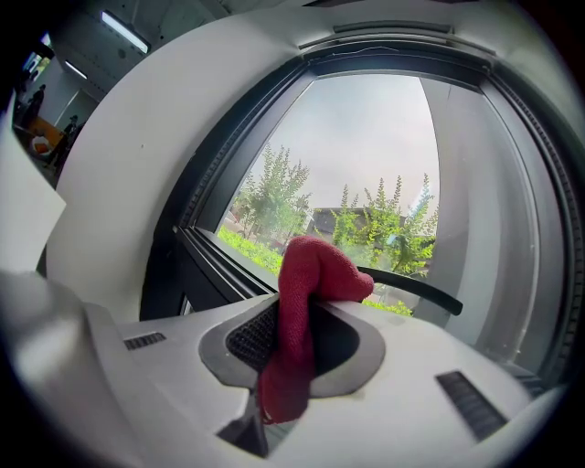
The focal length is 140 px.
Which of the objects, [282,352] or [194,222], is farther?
[194,222]

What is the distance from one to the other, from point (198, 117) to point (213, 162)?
0.397 ft

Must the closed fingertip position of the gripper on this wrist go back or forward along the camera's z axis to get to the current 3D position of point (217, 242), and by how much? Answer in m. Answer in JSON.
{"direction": "forward", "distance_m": 0.131}

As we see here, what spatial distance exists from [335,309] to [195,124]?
0.407m

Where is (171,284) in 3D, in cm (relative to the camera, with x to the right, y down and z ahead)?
(-32.8, 14.7, 27.8)

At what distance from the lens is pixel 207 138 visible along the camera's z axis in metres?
0.259

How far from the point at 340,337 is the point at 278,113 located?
20.05 inches

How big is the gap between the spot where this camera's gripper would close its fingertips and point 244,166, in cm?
33.5

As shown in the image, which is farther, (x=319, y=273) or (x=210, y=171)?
(x=210, y=171)

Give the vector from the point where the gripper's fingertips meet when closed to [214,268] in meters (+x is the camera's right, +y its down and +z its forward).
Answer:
(-0.091, -0.006, 0.044)

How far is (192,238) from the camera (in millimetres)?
221

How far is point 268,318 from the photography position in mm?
79

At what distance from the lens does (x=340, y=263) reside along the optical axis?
9.7 centimetres

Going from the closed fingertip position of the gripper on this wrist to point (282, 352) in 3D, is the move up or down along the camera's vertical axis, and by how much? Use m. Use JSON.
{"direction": "down", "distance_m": 0.032}

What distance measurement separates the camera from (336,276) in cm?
9.4

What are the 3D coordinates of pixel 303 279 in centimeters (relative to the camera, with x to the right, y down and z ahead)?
(0.6, 3.5, 9.3)

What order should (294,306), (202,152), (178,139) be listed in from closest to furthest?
(294,306)
(178,139)
(202,152)

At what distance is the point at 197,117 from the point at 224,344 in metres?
0.400

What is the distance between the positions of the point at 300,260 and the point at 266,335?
5.5 centimetres

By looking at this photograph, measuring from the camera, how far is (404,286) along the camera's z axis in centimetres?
10.6

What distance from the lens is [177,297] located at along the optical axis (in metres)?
0.294

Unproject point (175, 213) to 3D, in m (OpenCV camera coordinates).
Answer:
(-0.267, -0.036, 0.252)

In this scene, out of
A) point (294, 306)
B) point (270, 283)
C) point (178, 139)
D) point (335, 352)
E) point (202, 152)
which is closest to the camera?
point (335, 352)

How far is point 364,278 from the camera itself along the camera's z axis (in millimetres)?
95

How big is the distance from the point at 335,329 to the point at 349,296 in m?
0.029

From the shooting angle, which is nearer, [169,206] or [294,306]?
[294,306]

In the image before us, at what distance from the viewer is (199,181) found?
0.833ft
